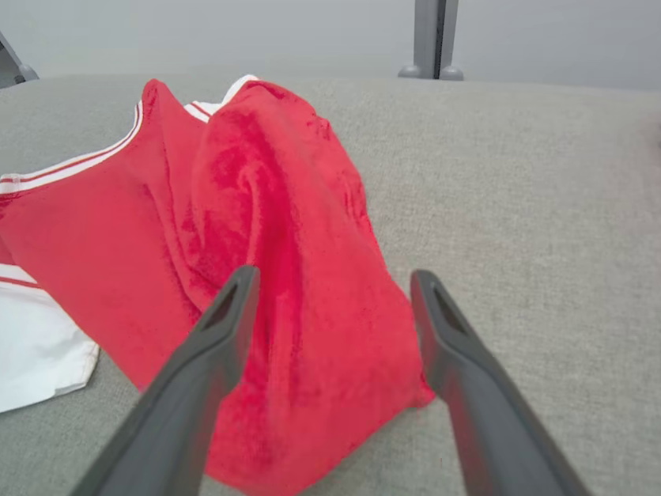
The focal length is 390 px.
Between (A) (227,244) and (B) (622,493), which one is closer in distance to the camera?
(B) (622,493)

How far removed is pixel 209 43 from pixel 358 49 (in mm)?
296

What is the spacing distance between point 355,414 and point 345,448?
1.5 cm

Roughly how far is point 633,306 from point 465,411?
0.614 ft

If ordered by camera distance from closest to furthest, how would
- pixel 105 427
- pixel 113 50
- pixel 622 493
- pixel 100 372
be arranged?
pixel 622 493, pixel 105 427, pixel 100 372, pixel 113 50

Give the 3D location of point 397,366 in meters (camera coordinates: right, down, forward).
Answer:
(0.030, 0.053, 0.172)

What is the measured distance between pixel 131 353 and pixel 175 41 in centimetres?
75.0

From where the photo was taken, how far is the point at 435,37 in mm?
616

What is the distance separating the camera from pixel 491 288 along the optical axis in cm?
21.5

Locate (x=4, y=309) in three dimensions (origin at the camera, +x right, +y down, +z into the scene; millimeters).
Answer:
(-212, 40, 250)

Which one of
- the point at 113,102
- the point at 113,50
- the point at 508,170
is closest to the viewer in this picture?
the point at 508,170

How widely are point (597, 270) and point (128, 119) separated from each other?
1.408 feet

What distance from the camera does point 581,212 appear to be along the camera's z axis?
24.3cm

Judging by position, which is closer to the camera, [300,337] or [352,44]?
[300,337]

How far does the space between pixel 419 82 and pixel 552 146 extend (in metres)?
0.161

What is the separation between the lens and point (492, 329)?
20.0cm

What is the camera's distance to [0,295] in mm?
258

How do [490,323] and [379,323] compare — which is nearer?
[379,323]

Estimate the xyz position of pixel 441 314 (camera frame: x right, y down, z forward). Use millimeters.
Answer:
(26, 16, 90)

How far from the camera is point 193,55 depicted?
2.572 ft

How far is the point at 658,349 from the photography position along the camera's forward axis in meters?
0.183

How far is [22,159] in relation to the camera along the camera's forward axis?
0.378 meters

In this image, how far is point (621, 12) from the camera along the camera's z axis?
1.651ft
